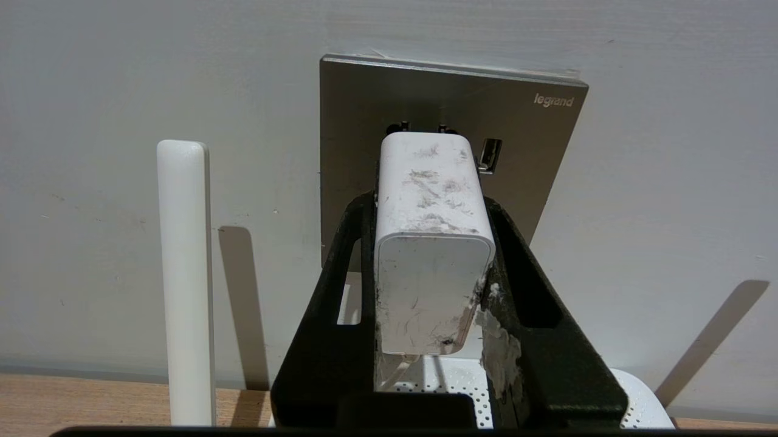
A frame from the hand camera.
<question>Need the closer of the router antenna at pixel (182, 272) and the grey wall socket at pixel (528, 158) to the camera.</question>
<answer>The router antenna.</answer>
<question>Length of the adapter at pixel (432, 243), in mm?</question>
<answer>70 millimeters.</answer>
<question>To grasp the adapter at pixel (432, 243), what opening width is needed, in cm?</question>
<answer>3.1 centimeters.</answer>
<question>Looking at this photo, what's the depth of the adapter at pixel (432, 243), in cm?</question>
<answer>10.2 centimeters.</answer>
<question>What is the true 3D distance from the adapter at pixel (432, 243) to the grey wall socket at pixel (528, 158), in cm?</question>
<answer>6.5 centimeters.</answer>
